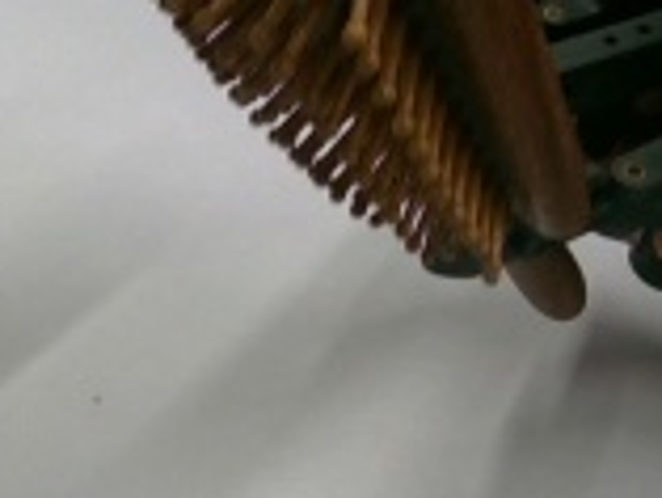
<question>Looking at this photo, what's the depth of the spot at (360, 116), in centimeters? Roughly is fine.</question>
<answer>About 16 cm.</answer>
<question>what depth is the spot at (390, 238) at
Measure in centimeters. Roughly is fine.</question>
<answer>About 37 cm.</answer>
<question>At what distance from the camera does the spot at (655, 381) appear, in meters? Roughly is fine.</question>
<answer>About 0.34 m.</answer>
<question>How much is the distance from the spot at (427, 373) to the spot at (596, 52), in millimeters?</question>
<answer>About 122 mm.</answer>
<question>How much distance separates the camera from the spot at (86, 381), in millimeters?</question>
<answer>About 272 mm.</answer>
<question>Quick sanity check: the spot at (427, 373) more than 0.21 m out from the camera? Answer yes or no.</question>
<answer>Yes.</answer>
